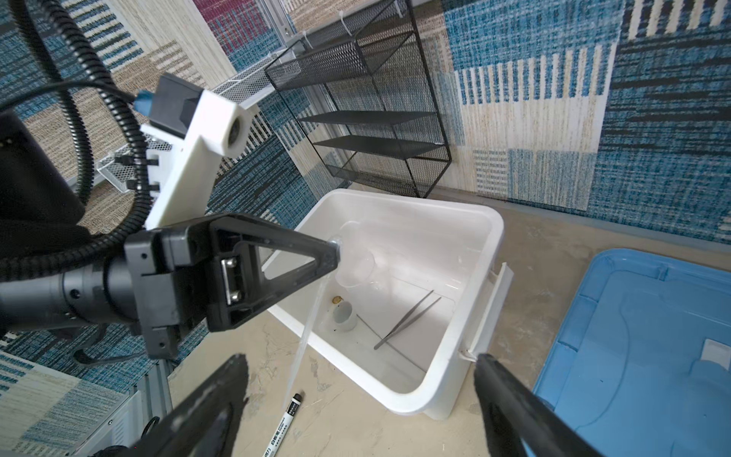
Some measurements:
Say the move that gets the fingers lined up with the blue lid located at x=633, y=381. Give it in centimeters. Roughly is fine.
Right by 31 centimetres, then down by 19 centimetres.

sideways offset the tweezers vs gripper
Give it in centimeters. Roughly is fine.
Right by 6 centimetres.

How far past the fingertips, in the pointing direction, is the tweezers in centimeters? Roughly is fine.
25 centimetres.

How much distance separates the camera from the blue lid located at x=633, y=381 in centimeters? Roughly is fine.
29 centimetres.

